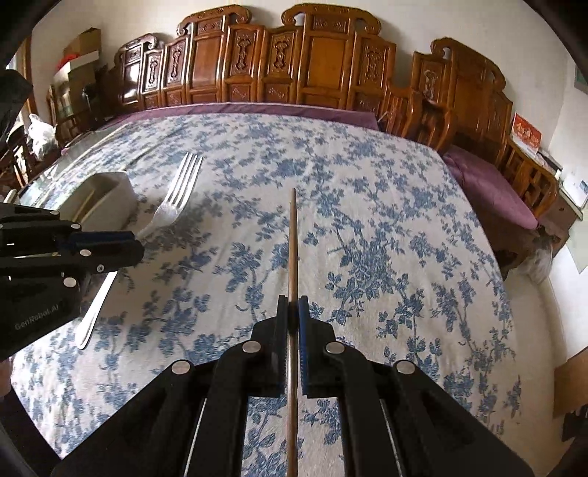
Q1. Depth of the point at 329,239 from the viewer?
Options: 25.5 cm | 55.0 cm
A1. 25.5 cm

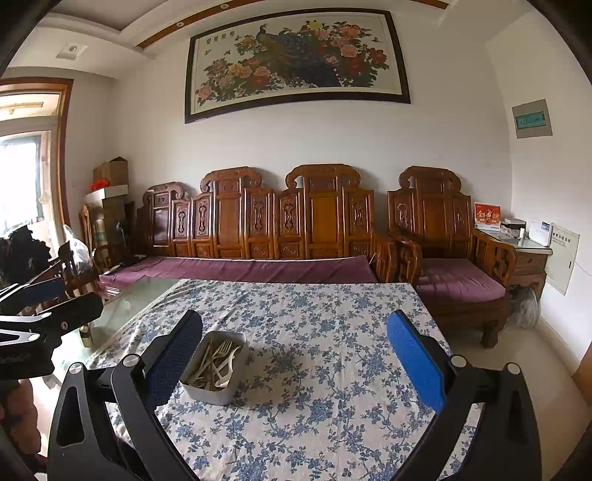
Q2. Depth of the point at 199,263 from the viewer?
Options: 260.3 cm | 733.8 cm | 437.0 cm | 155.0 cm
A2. 155.0 cm

